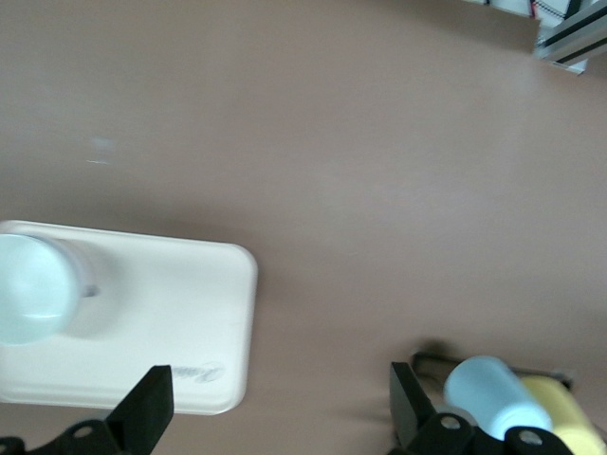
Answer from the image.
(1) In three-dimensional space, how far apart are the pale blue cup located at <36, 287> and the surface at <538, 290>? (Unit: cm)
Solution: 63.9cm
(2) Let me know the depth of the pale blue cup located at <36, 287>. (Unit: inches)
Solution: 16.8in
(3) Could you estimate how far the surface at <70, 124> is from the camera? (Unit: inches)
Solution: 16.7in
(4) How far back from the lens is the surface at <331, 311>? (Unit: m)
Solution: 0.478m
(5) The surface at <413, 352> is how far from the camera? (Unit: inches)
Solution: 19.5in
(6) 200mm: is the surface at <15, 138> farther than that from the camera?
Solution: yes
